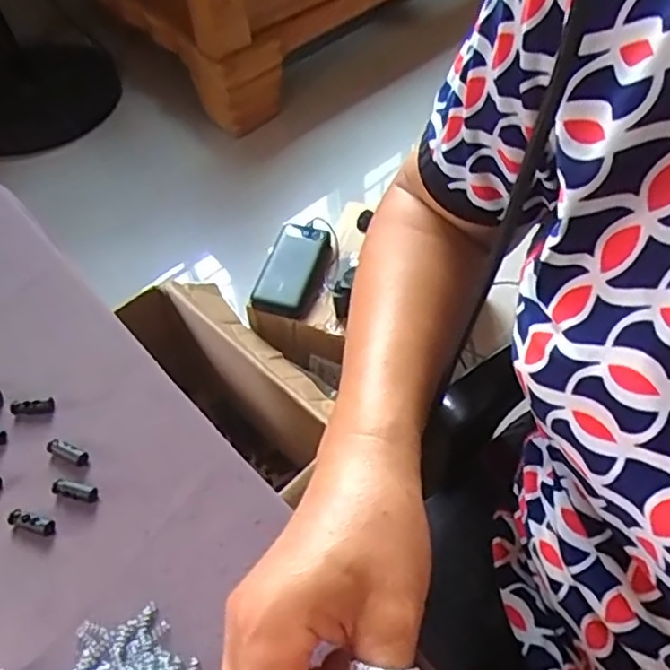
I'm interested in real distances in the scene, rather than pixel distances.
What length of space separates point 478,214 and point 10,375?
30.8 centimetres

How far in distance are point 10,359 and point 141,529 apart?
0.16 m

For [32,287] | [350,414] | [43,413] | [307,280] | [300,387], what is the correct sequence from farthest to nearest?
[307,280]
[300,387]
[32,287]
[43,413]
[350,414]

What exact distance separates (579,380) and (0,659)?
29.4 cm

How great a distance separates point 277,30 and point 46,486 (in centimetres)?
146.4

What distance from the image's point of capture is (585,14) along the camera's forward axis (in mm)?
216

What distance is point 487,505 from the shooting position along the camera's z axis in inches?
16.56

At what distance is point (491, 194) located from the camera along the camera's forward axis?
0.33 m

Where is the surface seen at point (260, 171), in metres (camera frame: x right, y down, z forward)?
(-0.211, -0.462, 1.805)

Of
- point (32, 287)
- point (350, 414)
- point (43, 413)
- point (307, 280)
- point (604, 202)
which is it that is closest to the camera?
point (604, 202)

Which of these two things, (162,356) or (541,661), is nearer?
(541,661)

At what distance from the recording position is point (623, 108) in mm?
208

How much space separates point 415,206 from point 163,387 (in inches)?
7.50

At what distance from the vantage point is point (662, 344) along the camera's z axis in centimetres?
21.6

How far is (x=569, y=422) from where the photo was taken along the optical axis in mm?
252

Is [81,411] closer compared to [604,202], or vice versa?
[604,202]

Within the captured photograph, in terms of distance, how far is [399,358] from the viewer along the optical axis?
0.30 metres

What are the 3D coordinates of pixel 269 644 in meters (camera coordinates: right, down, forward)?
(-0.022, 0.103, 0.212)

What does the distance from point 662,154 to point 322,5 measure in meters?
1.62

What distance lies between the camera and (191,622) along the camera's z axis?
1.013ft

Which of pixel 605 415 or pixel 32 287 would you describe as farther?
pixel 32 287

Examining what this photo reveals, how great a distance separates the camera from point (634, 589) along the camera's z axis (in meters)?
0.27

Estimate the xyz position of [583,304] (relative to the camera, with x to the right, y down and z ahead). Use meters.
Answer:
(0.095, -0.012, 0.244)
